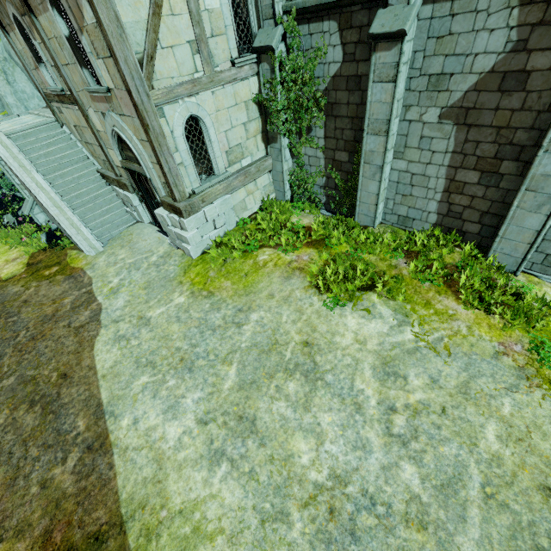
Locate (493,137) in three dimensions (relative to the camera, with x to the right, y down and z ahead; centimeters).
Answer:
(480, -304, 606)

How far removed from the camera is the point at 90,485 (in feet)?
16.4

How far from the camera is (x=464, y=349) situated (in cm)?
541

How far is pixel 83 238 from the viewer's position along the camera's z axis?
34.8ft

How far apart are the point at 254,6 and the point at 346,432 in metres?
10.9

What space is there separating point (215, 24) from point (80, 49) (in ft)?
11.9

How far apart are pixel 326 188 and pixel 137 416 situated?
838 cm

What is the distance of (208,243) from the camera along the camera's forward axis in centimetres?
920

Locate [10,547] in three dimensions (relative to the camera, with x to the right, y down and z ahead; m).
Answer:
(-4.34, 4.47, 4.52)

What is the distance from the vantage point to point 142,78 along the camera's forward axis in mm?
6410

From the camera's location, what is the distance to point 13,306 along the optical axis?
29.4 feet

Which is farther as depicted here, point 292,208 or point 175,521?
point 292,208

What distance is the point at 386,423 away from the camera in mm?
4859

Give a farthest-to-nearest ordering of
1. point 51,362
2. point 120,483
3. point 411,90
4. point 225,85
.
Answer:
point 225,85, point 51,362, point 411,90, point 120,483

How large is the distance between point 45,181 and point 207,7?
29.2ft

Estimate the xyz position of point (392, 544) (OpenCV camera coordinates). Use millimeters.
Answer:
(1619, 3735, 3824)

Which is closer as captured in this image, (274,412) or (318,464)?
(318,464)

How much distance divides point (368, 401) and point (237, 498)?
277cm

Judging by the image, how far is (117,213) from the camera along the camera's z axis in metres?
11.5

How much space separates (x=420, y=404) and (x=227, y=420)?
142 inches

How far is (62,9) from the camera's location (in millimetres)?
6633

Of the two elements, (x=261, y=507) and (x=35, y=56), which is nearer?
(x=261, y=507)

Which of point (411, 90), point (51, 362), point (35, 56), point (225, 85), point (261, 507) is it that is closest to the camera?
point (261, 507)
